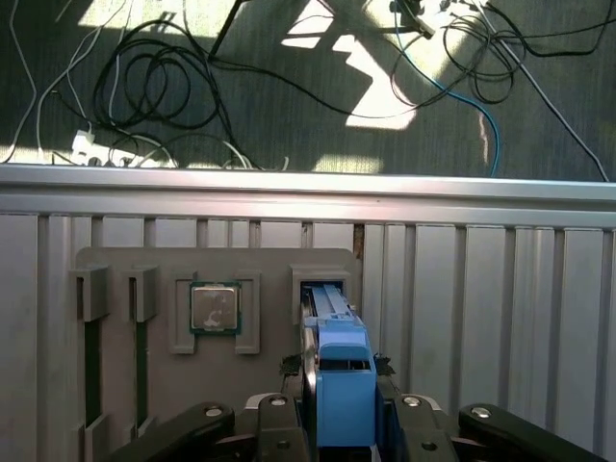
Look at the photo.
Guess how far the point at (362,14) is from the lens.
1119mm

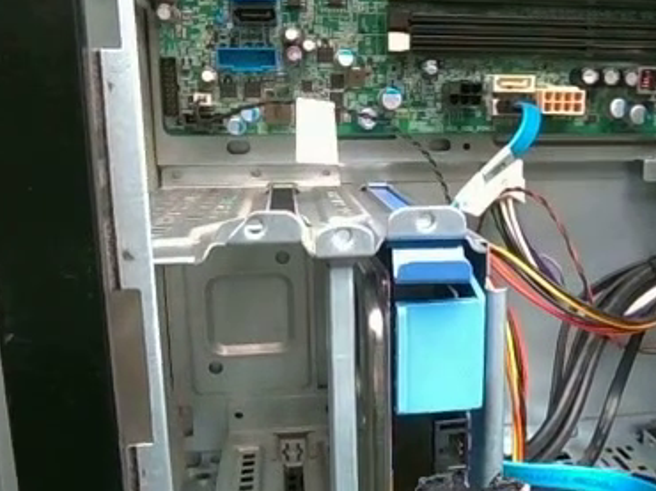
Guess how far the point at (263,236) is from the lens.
149mm

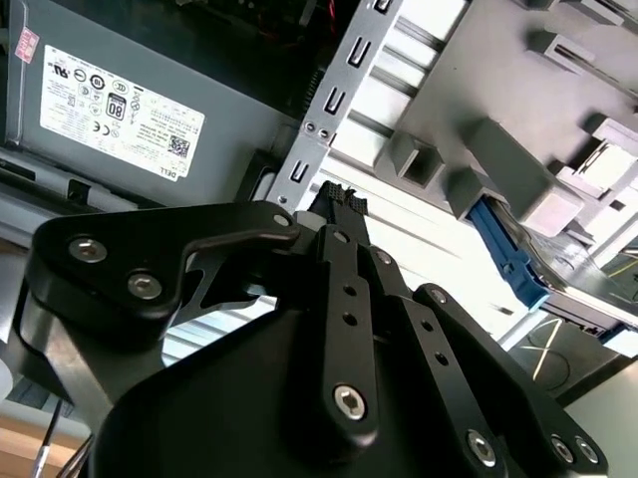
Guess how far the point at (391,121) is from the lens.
346mm

